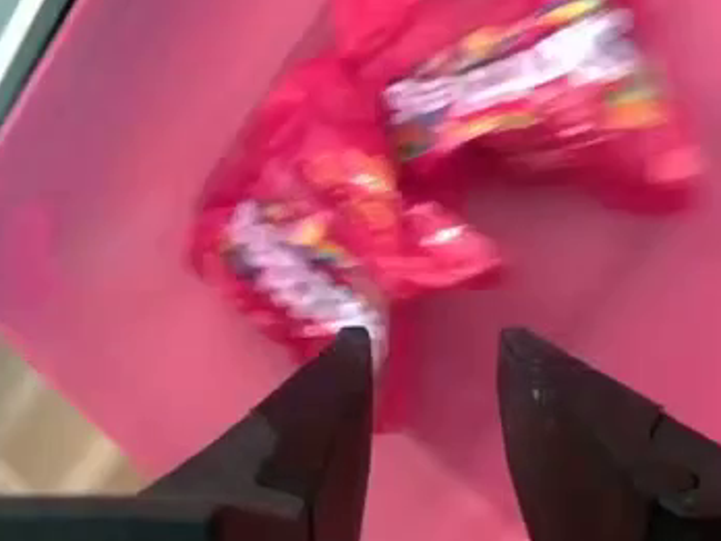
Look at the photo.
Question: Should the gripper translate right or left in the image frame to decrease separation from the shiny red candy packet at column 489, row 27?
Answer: right

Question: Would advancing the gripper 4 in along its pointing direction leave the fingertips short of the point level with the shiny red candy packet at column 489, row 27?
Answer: No.

